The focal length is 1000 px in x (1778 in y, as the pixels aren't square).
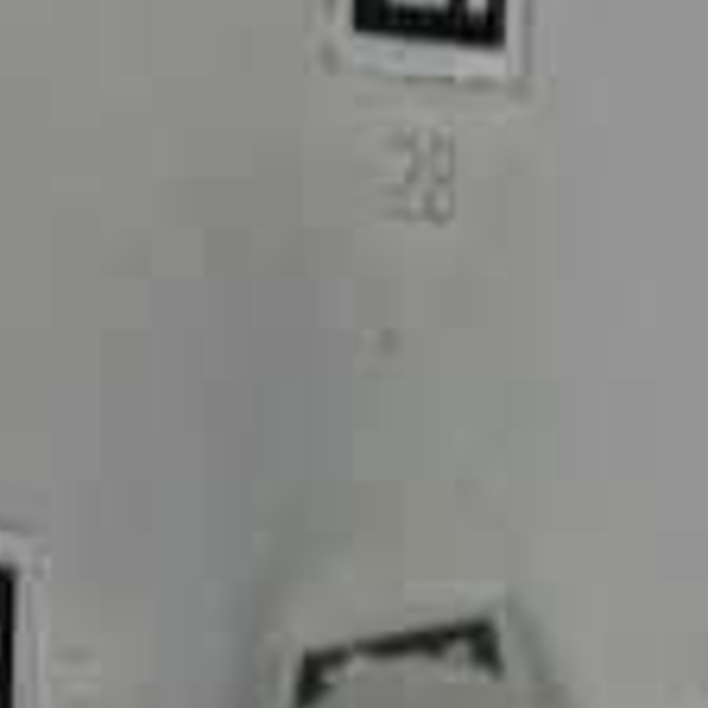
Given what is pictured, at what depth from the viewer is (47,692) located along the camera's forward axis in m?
0.138

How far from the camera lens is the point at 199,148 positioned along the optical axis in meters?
0.134

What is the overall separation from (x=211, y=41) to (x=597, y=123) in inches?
2.03

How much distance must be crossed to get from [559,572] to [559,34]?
4.1cm

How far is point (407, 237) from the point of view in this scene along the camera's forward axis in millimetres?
135

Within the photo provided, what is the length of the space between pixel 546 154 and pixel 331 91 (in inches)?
1.15

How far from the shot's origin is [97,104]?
0.134m

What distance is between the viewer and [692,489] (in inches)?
5.40

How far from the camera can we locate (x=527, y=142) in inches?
5.31

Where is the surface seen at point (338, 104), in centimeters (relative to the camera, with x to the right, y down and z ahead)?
(-0.2, -1.9, 13.4)

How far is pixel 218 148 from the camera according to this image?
135mm

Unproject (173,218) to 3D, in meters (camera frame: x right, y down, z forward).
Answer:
(-0.024, -0.010, 0.135)

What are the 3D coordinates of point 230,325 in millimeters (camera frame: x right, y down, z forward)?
(-17, -2, 136)

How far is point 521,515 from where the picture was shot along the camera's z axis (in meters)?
0.137

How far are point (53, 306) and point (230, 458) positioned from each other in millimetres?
26

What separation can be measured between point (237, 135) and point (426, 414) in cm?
3.3

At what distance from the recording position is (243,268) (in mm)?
135

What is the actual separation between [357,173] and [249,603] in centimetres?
3.6
